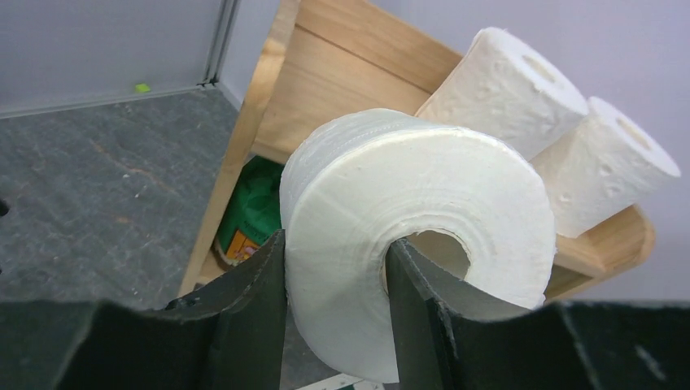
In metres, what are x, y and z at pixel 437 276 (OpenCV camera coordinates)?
(0.025, 0.021, 0.092)

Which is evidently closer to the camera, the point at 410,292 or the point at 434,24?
the point at 410,292

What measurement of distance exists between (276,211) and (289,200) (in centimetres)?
19.6

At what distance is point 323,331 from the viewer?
0.456 ft

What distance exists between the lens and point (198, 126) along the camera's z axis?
2.617ft

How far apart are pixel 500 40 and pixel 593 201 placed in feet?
0.554

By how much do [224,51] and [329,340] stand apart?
917mm

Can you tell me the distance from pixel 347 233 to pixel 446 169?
0.135 feet

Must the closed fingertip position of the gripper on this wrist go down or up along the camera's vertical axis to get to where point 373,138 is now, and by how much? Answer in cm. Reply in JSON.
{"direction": "up", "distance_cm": 3.7}

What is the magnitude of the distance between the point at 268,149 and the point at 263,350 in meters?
0.168

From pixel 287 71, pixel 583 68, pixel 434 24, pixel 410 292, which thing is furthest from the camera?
pixel 434 24

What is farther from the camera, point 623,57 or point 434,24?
point 434,24

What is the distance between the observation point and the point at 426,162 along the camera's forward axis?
0.120 meters

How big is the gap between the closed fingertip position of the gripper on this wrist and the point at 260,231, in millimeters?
189

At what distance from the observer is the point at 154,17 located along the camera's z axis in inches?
28.63

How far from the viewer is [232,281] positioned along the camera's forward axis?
90 millimetres

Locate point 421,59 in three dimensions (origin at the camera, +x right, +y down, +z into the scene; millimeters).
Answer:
(86, -151, 386)

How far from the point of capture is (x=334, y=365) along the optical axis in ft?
0.479

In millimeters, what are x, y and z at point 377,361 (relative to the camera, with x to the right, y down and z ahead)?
(14, 69, 146)

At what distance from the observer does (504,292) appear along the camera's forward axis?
0.142 m

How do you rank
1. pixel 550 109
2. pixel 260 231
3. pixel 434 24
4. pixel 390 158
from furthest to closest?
pixel 434 24, pixel 260 231, pixel 550 109, pixel 390 158

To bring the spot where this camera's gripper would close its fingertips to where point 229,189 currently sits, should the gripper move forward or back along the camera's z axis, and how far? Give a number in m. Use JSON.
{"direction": "forward", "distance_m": 0.125}

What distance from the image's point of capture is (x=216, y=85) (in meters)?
0.935

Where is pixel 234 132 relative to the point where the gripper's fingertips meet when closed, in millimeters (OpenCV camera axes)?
(-72, -60, 86)

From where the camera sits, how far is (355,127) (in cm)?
14.6

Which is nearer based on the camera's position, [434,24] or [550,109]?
[550,109]

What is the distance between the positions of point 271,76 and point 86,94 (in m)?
0.762
